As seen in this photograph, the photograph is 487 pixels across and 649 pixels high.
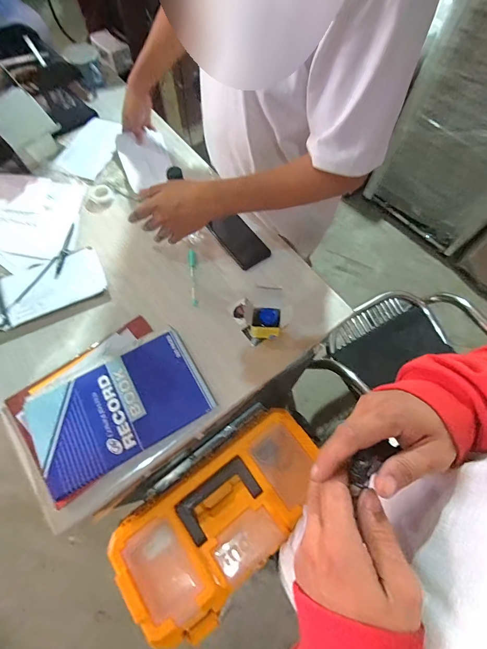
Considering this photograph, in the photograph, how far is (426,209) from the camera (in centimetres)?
163.4

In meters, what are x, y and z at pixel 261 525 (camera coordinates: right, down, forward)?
(0.033, 0.372, 0.585)

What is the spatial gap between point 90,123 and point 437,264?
1703 mm

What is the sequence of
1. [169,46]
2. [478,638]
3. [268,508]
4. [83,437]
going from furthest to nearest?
[169,46], [268,508], [83,437], [478,638]

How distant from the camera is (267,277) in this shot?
68.1 centimetres

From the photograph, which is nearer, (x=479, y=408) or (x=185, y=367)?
(x=479, y=408)

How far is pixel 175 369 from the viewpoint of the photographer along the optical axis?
0.576 meters

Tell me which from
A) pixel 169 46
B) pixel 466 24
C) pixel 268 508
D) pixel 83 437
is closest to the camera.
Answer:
pixel 83 437

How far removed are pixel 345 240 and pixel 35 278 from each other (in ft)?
5.017

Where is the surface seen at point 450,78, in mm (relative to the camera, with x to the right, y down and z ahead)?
(795, -946, 1214)

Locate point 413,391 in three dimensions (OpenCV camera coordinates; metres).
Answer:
(0.163, 0.064, 0.301)

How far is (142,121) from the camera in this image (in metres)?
0.805

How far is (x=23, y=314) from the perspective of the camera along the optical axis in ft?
2.054

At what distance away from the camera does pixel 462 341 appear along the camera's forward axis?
1560mm

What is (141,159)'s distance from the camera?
791 mm

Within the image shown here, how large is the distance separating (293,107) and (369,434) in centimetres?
47.0

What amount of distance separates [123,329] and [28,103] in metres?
0.561

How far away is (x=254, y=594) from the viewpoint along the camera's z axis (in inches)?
42.67

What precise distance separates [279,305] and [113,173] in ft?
1.776

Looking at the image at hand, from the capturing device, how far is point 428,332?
114.9 centimetres

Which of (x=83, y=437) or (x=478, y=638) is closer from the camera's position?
(x=478, y=638)

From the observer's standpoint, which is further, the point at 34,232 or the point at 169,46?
the point at 169,46

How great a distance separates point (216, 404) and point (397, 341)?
2.806 feet
